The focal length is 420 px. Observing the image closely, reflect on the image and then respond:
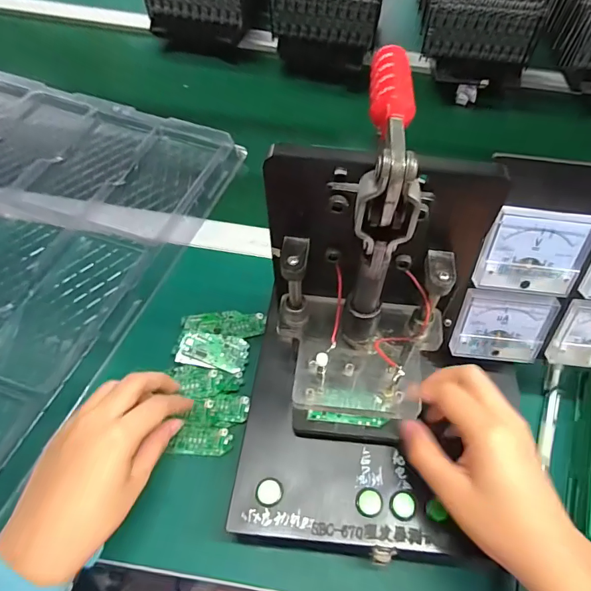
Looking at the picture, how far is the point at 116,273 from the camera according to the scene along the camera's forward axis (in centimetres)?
46.0

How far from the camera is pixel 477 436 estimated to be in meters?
0.239

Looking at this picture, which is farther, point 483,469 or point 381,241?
point 483,469

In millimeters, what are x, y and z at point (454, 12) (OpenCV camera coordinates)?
(238, -422, 607)

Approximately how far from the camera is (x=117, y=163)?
54.9 centimetres

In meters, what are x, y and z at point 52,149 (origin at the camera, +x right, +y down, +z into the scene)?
(-0.308, -0.187, 0.567)

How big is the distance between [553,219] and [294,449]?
0.778ft

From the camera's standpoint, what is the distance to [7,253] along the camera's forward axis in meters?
0.474

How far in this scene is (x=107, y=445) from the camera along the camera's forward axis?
27.7cm

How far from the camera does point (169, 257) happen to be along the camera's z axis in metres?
0.466

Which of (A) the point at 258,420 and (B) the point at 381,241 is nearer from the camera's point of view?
(B) the point at 381,241

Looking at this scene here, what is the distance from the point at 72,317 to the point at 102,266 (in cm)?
6.4

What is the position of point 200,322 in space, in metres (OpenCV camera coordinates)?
(-0.091, 0.027, 0.420)

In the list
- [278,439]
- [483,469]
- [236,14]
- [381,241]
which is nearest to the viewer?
[381,241]

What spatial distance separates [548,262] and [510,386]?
118 mm

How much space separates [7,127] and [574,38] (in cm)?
84.8

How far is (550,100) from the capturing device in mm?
659

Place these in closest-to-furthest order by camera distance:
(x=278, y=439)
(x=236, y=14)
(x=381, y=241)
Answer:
(x=381, y=241) → (x=278, y=439) → (x=236, y=14)

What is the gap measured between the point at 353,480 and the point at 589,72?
0.735 meters

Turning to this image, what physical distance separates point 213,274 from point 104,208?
0.148 meters

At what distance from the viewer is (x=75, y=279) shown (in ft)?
1.508

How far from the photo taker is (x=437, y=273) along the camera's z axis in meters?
0.234

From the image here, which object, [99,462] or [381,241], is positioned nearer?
[381,241]
